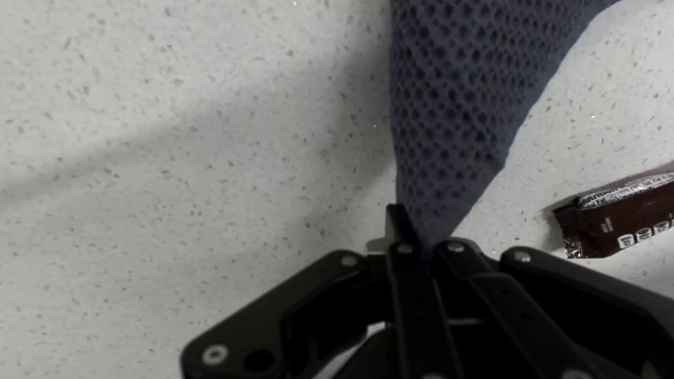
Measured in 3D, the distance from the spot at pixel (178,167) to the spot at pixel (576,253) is 21.3 cm.
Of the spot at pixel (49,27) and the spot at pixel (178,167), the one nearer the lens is the spot at pixel (49,27).
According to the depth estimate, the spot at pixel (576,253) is 22.2 cm from the camera.
